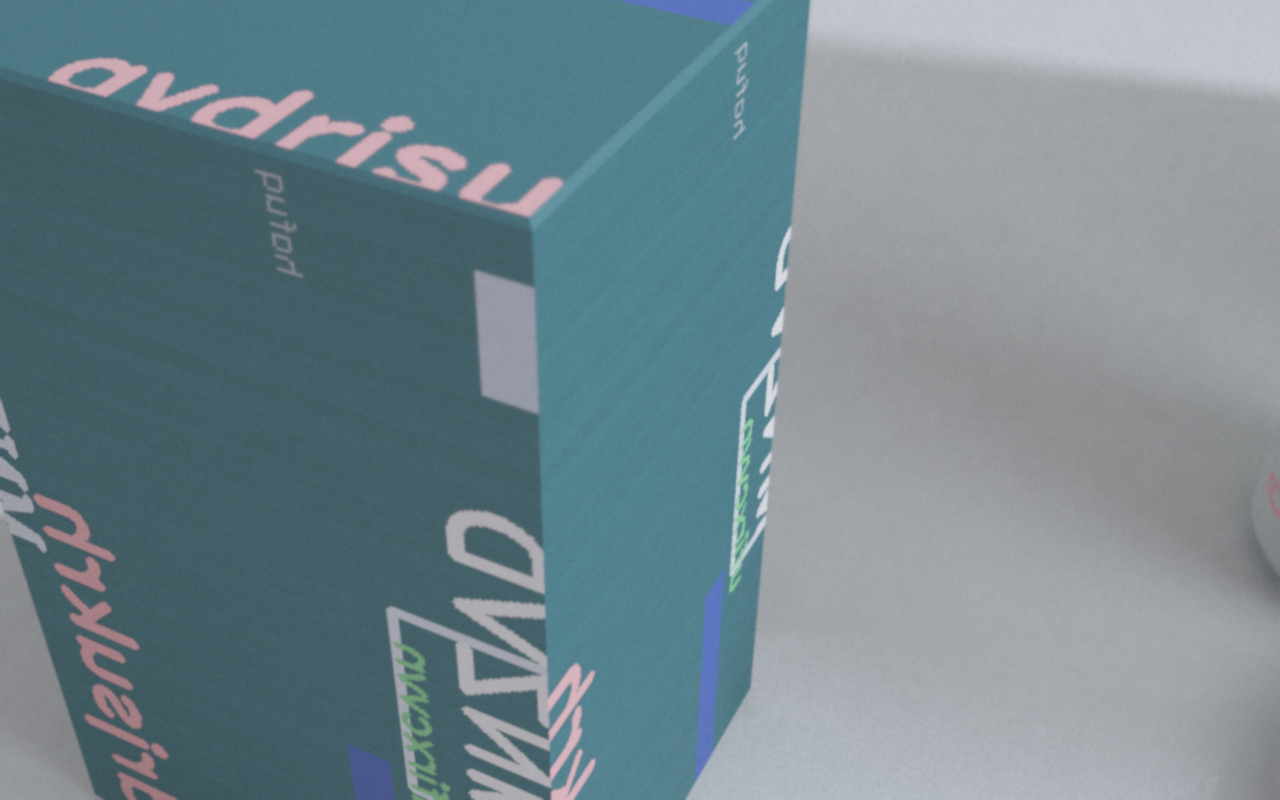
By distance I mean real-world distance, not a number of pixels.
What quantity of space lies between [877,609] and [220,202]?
0.511 feet

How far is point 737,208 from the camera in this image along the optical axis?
0.18 meters

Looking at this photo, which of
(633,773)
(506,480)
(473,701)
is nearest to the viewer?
(506,480)

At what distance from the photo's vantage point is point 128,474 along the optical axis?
0.18m

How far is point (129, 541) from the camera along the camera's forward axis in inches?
7.48

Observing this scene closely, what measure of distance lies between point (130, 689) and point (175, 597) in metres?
0.03

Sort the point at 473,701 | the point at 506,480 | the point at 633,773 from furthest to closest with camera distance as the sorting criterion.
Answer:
1. the point at 633,773
2. the point at 473,701
3. the point at 506,480

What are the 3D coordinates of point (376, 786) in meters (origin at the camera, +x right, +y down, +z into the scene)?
(-0.033, 0.048, 0.196)

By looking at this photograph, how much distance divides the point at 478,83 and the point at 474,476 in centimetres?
3.8

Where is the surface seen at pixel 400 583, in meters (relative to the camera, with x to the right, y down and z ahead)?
(-0.026, 0.020, 0.169)

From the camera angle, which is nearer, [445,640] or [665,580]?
[445,640]

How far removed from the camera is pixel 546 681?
16.7 centimetres

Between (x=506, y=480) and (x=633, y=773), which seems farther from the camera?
(x=633, y=773)

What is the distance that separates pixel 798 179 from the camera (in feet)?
1.26

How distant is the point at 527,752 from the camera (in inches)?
6.95

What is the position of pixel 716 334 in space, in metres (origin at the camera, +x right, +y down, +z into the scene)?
(0.009, -0.008, 0.185)

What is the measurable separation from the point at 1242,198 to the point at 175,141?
0.30 meters

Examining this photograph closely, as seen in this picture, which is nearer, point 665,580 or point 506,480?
point 506,480

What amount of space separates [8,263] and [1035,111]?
0.30 m

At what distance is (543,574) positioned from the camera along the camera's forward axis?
157mm

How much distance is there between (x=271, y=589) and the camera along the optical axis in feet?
0.60

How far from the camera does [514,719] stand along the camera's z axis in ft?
0.57

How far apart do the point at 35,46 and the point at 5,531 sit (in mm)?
149
